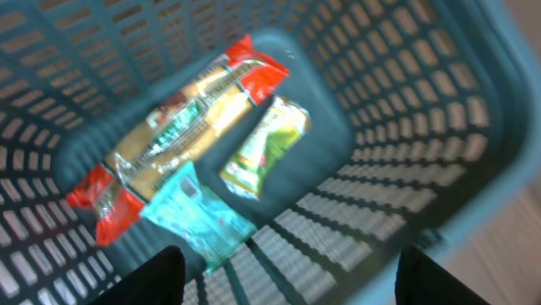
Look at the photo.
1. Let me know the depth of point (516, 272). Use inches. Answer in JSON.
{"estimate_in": 21.6}
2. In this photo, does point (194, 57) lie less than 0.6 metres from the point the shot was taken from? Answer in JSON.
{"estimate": true}
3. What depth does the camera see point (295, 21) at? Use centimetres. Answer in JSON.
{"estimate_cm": 42.6}
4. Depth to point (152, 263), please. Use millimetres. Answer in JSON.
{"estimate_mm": 84}
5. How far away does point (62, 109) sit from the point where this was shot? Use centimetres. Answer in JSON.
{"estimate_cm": 33.0}
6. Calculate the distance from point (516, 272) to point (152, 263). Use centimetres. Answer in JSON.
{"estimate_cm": 69.1}
